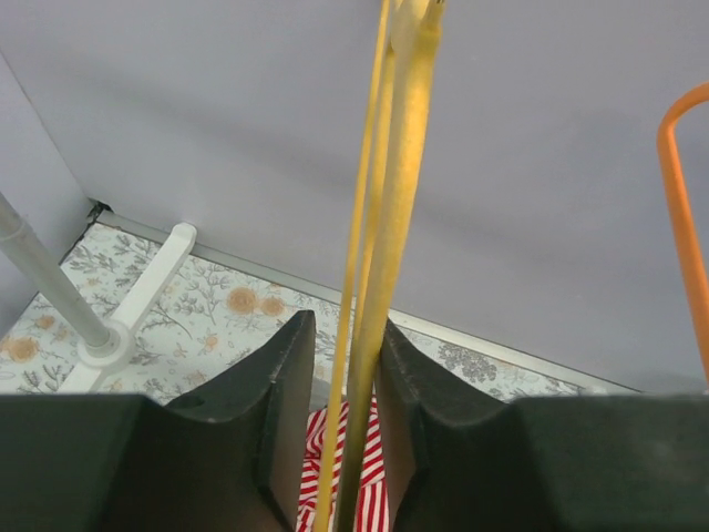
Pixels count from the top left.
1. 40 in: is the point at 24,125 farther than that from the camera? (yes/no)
no
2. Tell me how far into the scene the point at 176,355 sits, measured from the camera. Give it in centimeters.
I'd estimate 52.5 cm.
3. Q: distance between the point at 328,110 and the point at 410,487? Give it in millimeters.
Around 367 mm, point to point.
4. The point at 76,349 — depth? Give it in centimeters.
I'd estimate 51.1 cm.
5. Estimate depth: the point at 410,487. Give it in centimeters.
That's 6.1 cm.
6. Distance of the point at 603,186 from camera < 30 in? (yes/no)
yes
